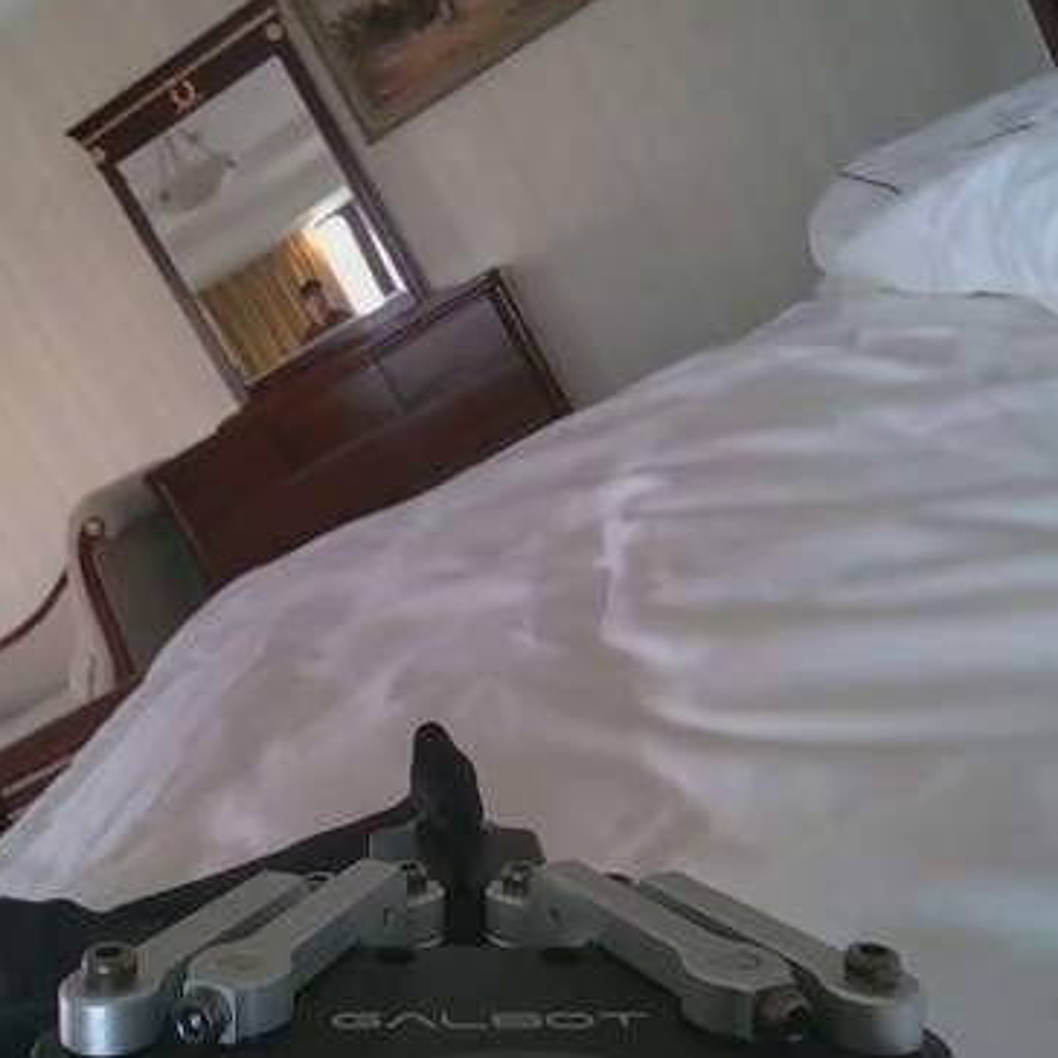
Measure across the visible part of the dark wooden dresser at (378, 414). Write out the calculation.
True size ≈ 114.1 cm
Edges: (178, 522), (529, 335)
Size in the image = √((529 − 178)² + (522 − 335)²) = 398 px
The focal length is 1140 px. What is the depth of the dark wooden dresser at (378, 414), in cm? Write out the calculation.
Depth = focal length × true size ÷ size in the image = 1140 × 114.1 ÷ 398 = 326.8 cm
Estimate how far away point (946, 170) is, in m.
0.916
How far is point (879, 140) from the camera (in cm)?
319.0
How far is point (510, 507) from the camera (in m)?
1.149
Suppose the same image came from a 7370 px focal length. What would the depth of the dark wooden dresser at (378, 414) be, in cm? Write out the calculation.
Depth = focal length × true size ÷ size in the image = 7370 × 114.1 ÷ 398 = 2112.9 cm
